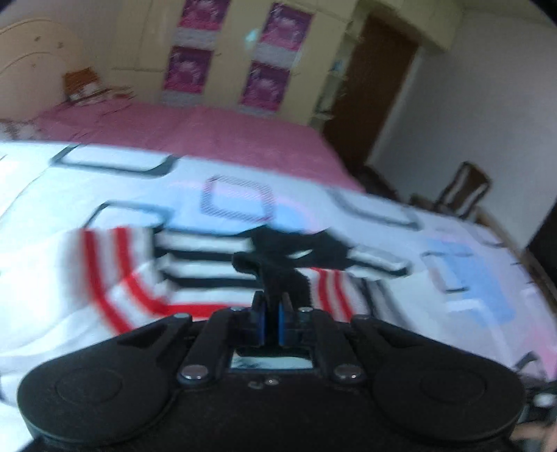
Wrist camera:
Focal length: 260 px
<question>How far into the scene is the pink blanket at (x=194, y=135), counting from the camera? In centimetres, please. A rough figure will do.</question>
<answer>121 centimetres</answer>
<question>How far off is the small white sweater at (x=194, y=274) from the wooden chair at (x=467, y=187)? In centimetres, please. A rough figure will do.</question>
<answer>262 centimetres</answer>
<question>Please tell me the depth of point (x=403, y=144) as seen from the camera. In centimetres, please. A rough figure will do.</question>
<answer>292 centimetres</answer>
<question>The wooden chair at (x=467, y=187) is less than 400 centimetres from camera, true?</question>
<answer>yep</answer>
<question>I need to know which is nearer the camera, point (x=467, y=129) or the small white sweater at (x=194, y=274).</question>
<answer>the small white sweater at (x=194, y=274)</answer>
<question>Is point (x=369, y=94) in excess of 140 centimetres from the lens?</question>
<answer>yep</answer>
